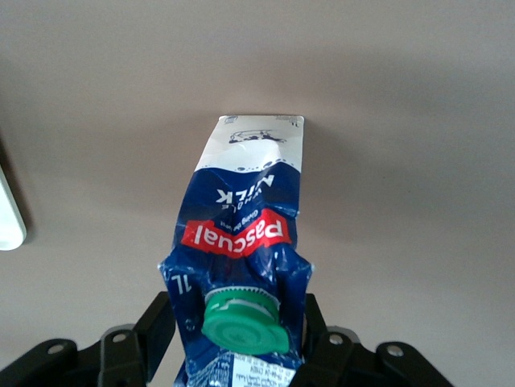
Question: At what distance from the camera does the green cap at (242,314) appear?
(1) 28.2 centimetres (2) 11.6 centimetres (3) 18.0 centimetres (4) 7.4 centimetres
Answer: 2

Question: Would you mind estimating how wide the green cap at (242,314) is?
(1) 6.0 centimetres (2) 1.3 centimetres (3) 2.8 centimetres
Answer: 3

